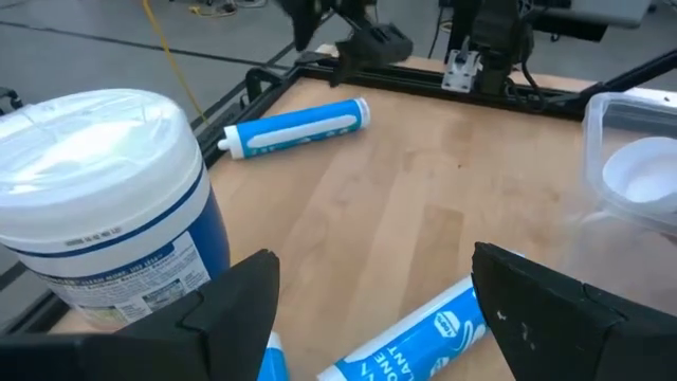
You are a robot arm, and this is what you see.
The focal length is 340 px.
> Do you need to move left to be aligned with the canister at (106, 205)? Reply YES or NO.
YES.
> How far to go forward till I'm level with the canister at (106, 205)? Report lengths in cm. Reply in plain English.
4 cm ahead.
